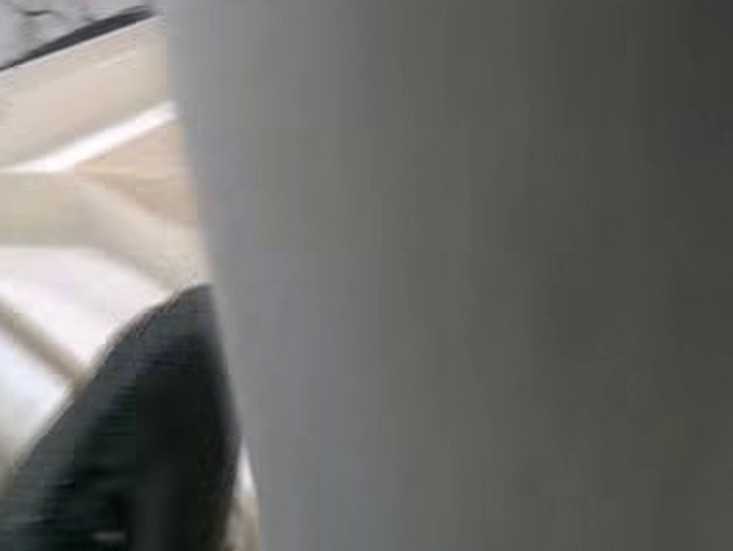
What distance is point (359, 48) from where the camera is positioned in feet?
0.148

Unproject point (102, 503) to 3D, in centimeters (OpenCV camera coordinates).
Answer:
(-2.2, 1.9, 6.7)

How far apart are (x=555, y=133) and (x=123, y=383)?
46 millimetres

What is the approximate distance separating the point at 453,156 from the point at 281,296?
0.018 metres

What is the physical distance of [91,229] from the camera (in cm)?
32.2

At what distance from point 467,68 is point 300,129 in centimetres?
1.2

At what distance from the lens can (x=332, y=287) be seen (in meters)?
0.054

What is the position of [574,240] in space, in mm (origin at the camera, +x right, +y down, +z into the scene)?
(13, -2, 47)

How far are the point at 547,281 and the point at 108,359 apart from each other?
0.047 m

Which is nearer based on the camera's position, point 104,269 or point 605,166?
point 605,166

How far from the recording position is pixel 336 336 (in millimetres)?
56

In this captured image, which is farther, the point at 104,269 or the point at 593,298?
the point at 104,269

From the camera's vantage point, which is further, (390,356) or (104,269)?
(104,269)

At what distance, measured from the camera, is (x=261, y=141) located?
2.03 inches

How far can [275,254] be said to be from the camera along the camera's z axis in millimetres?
56

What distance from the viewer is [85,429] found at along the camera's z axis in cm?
6.8

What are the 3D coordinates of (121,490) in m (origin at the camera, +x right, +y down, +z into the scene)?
(-0.021, 0.018, 0.068)

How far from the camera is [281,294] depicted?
5.7 centimetres

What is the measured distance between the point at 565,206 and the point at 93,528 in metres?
0.046

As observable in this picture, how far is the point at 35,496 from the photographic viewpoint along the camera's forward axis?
6.5 centimetres
